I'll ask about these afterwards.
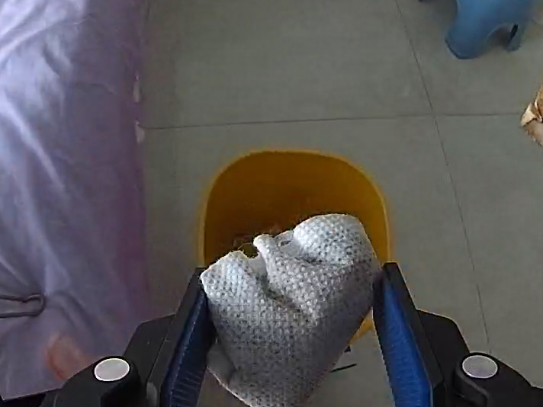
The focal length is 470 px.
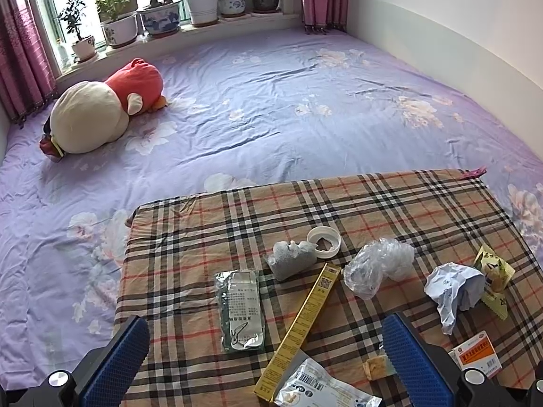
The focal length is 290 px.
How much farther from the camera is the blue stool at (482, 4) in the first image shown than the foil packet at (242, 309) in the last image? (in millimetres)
735
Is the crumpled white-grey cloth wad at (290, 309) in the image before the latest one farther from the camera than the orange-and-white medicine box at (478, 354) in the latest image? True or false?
False.
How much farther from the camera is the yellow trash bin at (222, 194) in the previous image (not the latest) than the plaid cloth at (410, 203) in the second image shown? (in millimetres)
173
